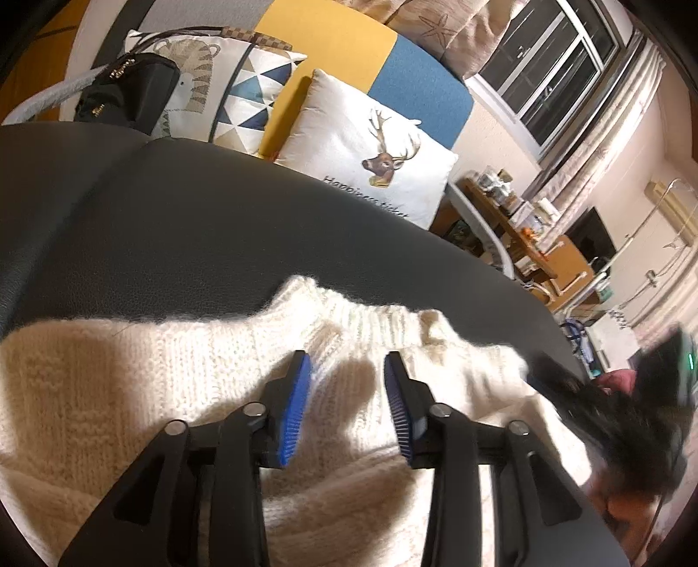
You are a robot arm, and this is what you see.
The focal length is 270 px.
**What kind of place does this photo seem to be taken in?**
A cluttered indoor room

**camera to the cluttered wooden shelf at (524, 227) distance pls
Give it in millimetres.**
1074mm

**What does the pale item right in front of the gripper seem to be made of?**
Knitted fabric

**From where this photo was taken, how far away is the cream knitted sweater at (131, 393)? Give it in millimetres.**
69mm

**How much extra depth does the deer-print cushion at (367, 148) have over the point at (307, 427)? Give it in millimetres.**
500mm

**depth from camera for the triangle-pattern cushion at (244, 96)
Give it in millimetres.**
452mm

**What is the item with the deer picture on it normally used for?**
It is used to support your back or head comfortably when sitting or lying down.

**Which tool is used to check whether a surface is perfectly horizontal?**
A spirit level

